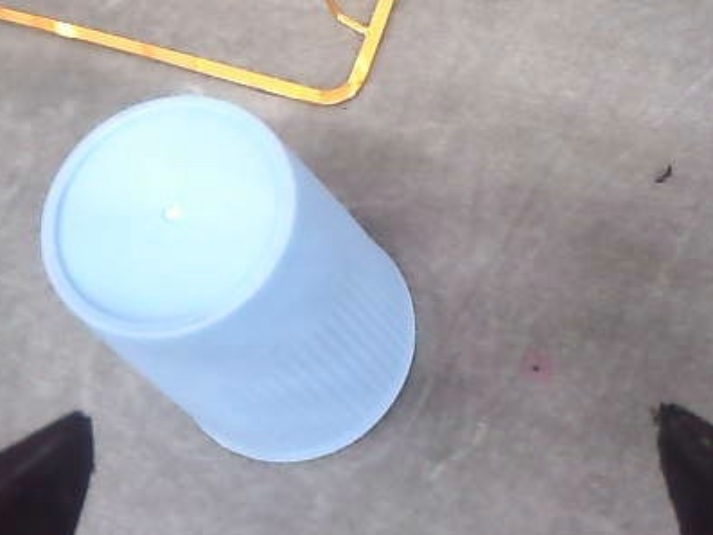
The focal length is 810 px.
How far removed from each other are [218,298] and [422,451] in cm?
11.2

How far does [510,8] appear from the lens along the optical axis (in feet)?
0.98

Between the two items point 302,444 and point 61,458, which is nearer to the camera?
point 61,458

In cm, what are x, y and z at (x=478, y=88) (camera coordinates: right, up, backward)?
(4.4, 6.5, -29.1)

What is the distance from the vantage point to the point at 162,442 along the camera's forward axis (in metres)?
0.27

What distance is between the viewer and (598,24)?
29.1cm

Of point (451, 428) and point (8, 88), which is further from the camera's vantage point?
point (8, 88)

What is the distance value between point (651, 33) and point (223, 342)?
201 mm

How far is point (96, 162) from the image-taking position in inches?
7.12

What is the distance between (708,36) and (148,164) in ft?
0.68

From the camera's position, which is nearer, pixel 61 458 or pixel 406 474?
pixel 61 458

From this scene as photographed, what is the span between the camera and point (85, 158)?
0.595ft

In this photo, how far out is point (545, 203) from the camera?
273 mm

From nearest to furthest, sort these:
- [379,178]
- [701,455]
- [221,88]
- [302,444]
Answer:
[701,455] → [302,444] → [379,178] → [221,88]

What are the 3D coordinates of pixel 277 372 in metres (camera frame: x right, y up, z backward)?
(-0.019, -0.025, -0.196)

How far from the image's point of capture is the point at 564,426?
250mm

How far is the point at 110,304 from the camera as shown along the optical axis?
0.558ft

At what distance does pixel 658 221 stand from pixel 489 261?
56 millimetres

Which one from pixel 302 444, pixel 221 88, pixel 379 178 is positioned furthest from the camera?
pixel 221 88

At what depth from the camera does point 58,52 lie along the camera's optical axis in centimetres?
32.8

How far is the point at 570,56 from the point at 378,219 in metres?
0.09

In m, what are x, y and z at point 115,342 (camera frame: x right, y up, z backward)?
(-0.051, -0.016, -0.174)

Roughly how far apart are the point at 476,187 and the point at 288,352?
115mm
